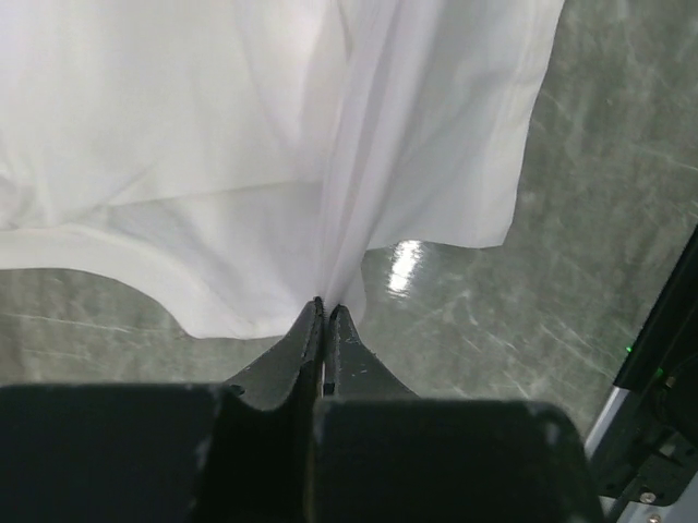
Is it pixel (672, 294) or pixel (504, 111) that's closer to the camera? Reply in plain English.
Between pixel (672, 294) and pixel (504, 111), the lens is nearest to pixel (504, 111).
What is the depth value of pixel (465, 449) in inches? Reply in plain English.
The image puts pixel (465, 449) at a depth of 1.2 in.
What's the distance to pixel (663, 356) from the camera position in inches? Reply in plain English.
Seen from the camera, pixel (663, 356) lies at a depth of 10.4 in.
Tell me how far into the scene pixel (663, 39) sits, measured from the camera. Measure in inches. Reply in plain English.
From the viewpoint of this photo, pixel (663, 39) is 8.3 in away.
